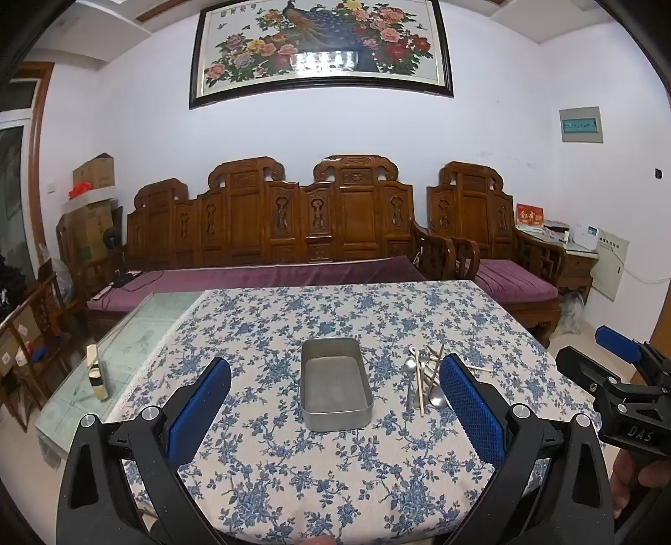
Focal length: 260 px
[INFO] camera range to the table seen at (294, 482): 0.30 meters
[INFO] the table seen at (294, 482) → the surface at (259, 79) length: 1.94 meters
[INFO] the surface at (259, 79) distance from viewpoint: 1.24 meters
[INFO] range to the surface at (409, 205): 1.52 meters
